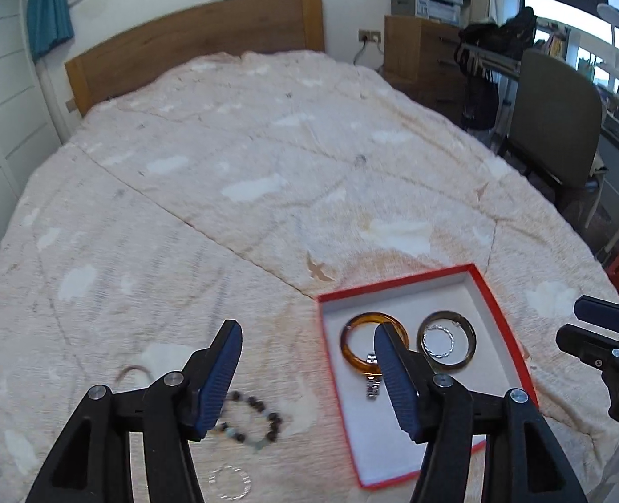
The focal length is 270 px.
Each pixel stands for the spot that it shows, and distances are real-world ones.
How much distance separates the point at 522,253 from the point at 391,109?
0.559 m

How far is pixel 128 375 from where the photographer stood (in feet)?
0.832

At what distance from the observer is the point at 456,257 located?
1.124 ft

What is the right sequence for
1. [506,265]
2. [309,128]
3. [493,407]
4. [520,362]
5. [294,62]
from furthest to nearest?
[294,62]
[309,128]
[506,265]
[520,362]
[493,407]

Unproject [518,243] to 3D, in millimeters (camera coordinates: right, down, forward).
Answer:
(341, -14, 353)

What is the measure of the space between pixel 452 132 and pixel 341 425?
0.669m

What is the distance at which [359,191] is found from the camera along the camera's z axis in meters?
0.457

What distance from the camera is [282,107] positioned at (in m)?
0.746

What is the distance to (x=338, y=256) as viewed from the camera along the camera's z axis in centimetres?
35.0

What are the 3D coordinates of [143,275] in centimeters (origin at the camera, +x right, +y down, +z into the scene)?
(-24.5, 3.4, 35.0)

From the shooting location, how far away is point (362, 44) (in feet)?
4.585

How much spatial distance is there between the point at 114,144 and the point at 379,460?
1049 millimetres

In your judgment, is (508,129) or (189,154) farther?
(508,129)

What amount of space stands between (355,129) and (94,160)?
0.816 meters

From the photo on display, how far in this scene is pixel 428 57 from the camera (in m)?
1.182

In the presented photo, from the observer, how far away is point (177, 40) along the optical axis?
104.0 centimetres

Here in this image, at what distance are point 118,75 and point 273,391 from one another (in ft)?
5.736

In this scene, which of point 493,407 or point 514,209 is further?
point 514,209

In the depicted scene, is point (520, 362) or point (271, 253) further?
point (271, 253)

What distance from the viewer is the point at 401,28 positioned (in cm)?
118.3

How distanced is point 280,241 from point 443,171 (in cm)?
35.6

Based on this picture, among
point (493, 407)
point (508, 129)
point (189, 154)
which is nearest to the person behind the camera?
point (493, 407)

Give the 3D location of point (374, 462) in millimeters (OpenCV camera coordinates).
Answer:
(63, 200, 199)
